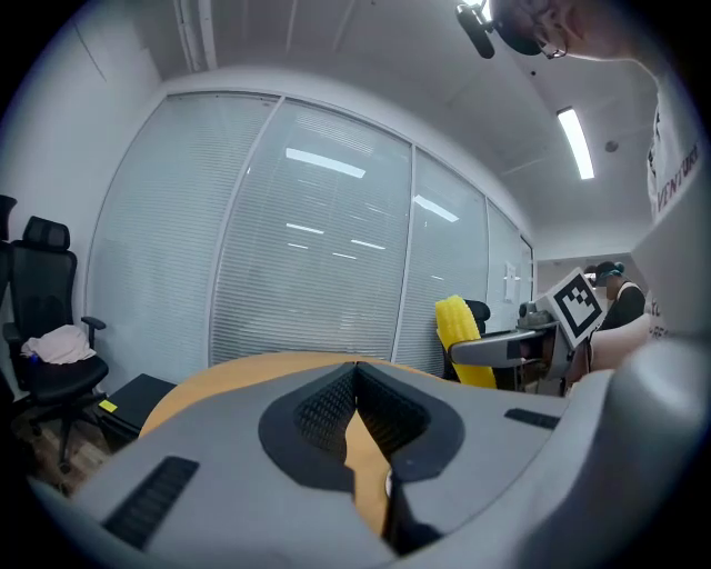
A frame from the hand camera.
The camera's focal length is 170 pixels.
Depth to the corn cob at (453, 318), please. (Unit: centimeters) Number only. 17.8
Depth estimate for the spot at pixel (468, 348), please. (Unit: centimeters) Number only. 14.9
Depth estimate for the spot at pixel (494, 231), please. (Unit: centimeters) Number only. 158.5
